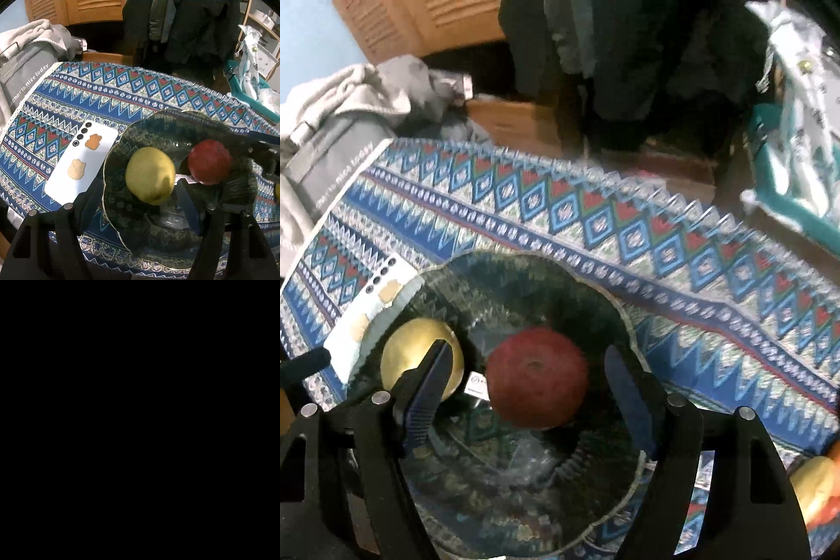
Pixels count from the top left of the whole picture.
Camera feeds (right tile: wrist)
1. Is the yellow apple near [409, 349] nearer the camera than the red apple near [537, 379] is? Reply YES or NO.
NO
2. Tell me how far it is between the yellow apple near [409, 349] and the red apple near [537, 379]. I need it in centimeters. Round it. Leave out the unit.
10
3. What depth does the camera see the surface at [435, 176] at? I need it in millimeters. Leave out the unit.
302
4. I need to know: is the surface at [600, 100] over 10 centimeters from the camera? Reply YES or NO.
YES
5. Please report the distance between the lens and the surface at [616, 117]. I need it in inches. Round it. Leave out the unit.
15
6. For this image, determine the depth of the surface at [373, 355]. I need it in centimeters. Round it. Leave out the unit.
21
